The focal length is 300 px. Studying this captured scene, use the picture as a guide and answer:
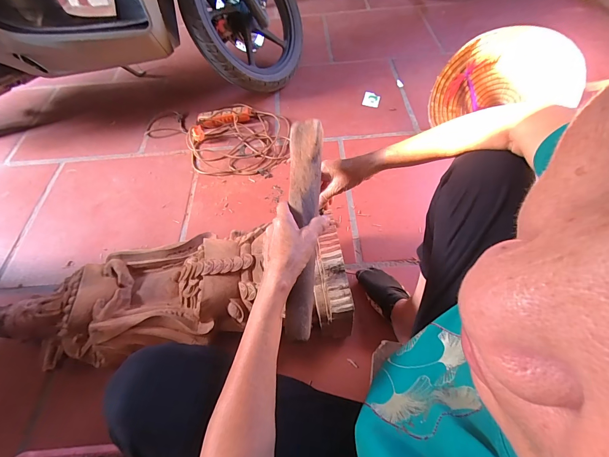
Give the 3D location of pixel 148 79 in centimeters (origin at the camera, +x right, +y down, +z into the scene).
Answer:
(-70.3, -67.2, 134.8)

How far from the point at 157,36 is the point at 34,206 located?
2.213ft

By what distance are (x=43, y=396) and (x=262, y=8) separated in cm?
132.0

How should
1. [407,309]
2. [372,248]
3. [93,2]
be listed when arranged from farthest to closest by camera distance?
1. [93,2]
2. [372,248]
3. [407,309]

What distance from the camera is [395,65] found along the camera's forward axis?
135.6cm

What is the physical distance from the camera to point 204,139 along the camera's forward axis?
111.2cm

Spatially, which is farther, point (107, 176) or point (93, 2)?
point (93, 2)

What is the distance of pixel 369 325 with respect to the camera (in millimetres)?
731

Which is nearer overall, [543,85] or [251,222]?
[251,222]

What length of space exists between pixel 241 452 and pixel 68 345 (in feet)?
1.970

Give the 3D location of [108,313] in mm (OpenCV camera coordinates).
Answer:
(-395, 170, 604)

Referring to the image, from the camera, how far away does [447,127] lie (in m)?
0.455

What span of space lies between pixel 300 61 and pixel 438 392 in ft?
4.532

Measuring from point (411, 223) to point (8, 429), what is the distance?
1.099m

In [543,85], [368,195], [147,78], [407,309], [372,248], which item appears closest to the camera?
[407,309]

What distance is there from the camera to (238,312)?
601mm

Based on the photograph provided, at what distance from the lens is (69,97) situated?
1.263m

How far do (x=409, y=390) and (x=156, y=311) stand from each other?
503mm

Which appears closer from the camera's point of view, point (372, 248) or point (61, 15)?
point (372, 248)

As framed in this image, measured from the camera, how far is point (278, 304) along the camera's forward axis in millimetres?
342

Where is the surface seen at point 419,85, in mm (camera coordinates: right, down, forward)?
(481, -595, 1249)

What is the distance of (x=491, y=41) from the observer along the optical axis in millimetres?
997

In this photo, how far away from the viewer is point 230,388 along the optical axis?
30.2 cm
